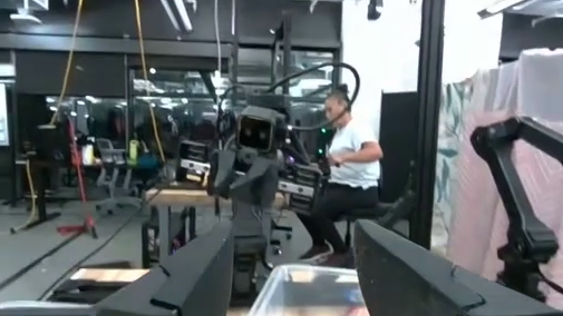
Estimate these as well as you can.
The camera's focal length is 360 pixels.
<question>Along the optical axis, what's the offset from the spot at <435, 56> to the spot at <347, 183>?</question>
<answer>approximately 1.97 meters</answer>
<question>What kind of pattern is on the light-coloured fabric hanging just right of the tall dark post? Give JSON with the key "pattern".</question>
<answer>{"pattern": "leafy or floral print"}</answer>
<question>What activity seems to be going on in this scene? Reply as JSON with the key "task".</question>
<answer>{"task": "working with robot arms in a lab or workshop"}</answer>
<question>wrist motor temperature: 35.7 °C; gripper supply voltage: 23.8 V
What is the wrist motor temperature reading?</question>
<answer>35.7 °C</answer>
<question>Is the spot at <270, 7> nearer than 3 meters to the camera or not?</question>
<answer>no</answer>
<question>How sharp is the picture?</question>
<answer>Slightly blurry and low-resolution</answer>
<question>What depth would a depth sensor at the camera report for the spot at <397, 309>?</question>
<answer>approximately 0.08 meters</answer>
<question>Let me check the distance from the spot at <267, 13> to the spot at <347, 183>.</question>
<answer>approximately 2.62 meters</answer>
